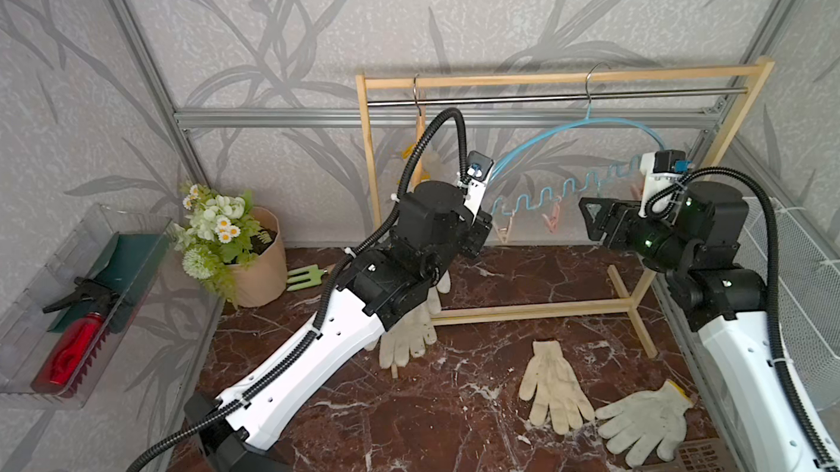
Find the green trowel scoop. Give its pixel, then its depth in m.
(121, 271), 0.739 m
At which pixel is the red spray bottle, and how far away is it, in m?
(74, 348), 0.608 m
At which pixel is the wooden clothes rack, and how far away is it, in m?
(763, 66), 0.638 m
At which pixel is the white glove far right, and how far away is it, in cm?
(637, 422), 90.6 cm
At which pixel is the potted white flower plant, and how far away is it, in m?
(237, 245), 0.888 m
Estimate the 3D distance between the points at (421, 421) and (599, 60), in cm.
82.6
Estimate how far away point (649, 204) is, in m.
0.596
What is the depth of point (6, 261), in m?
0.598
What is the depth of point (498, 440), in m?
0.886
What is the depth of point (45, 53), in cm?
65.9
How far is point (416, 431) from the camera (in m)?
0.898
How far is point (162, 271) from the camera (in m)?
0.768
